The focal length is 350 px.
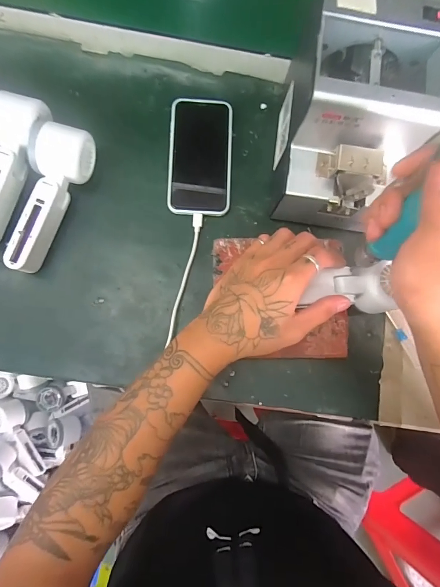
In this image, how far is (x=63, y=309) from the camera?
39.1 cm

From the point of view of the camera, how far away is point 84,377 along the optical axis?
38.5 cm

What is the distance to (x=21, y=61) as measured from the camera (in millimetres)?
427

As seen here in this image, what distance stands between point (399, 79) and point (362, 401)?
35.0cm

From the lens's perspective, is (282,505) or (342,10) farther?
(282,505)

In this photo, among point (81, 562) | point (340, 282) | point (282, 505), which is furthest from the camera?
point (282, 505)

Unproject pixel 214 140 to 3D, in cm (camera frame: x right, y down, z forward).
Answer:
(-0.7, -18.9, 42.7)

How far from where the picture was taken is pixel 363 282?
363 millimetres

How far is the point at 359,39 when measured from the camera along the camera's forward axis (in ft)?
1.057

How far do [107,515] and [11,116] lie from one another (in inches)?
15.97

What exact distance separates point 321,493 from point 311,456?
5.1cm

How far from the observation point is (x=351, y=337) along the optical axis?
16.52 inches

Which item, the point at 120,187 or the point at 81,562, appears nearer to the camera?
the point at 81,562

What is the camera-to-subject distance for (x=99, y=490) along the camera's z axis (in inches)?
11.52

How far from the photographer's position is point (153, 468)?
0.311m

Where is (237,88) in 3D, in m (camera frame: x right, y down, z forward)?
(0.022, -0.260, 0.439)

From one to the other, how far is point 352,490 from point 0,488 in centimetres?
66.8

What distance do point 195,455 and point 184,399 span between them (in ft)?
0.871

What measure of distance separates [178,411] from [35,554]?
0.150m

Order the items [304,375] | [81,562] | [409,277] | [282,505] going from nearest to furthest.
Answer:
[409,277] < [81,562] < [304,375] < [282,505]

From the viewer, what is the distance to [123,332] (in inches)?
15.72

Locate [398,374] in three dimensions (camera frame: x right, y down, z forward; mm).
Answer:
(210, 96, 409)

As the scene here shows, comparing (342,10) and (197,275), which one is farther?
(197,275)
